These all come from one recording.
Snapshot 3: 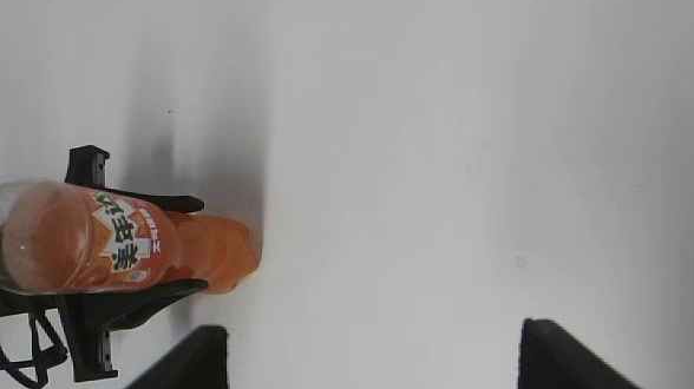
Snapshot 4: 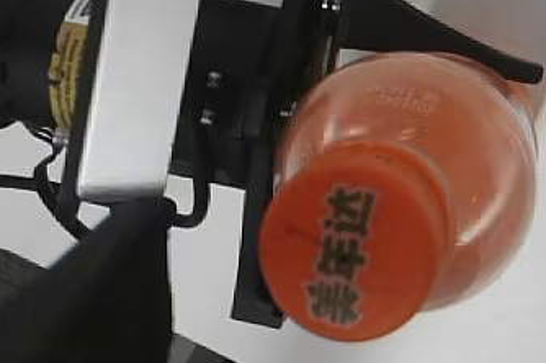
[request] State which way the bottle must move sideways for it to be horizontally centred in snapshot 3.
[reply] Right.
